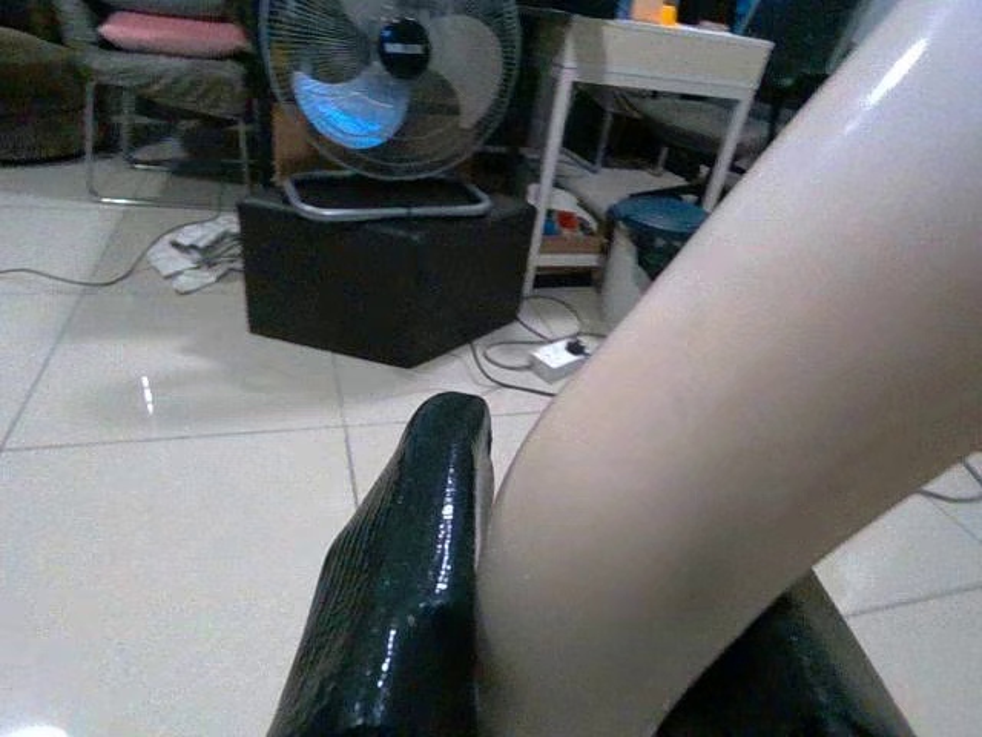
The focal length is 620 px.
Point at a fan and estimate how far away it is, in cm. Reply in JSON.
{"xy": [396, 85], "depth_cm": 101.0}
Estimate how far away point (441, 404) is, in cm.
9.3
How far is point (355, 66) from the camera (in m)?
0.992
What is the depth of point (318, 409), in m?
1.060
